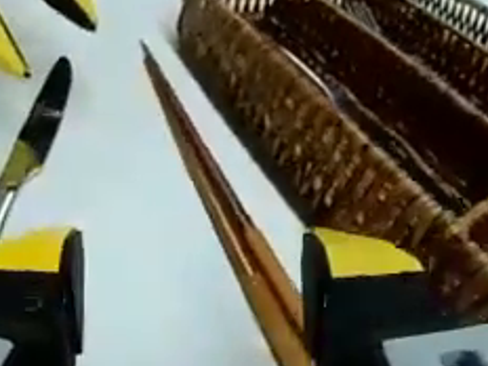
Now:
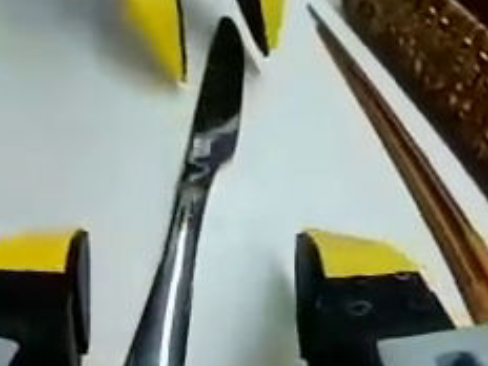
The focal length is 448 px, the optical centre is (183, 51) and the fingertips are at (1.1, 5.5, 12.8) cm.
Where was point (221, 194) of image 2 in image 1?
[28, 200]
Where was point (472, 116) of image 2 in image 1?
[272, 126]
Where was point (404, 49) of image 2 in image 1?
[221, 72]
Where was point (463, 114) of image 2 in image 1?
[265, 125]
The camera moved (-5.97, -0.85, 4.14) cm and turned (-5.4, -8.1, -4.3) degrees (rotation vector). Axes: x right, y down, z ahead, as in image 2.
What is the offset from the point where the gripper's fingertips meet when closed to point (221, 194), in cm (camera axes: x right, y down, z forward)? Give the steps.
Match in image 1: (28, 200)
Lens distortion: too large to triangulate
Depth ≈ 15.6 cm
Right of the camera ≈ 1.4 cm
Down from the camera ≈ 5.2 cm
From the fingertips = (right, down, depth) - fingertips = (1.4, 5.2, 15.6) - (1.1, 5.5, 12.8) = (0.3, -0.3, 2.8) cm
If I closed now, would that point be between the fingertips? no
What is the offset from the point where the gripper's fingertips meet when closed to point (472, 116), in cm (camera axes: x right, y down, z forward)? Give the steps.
Match in image 1: (272, 126)
Lens distortion: too large to triangulate
Depth ≈ 16.8 cm
Right of the camera ≈ 12.9 cm
Down from the camera ≈ 2.9 cm
From the fingertips = (right, down, depth) - fingertips = (12.9, 2.9, 16.8) - (1.1, 5.5, 12.8) = (11.8, -2.6, 4.0) cm
If I closed now, would that point be between the fingertips? no
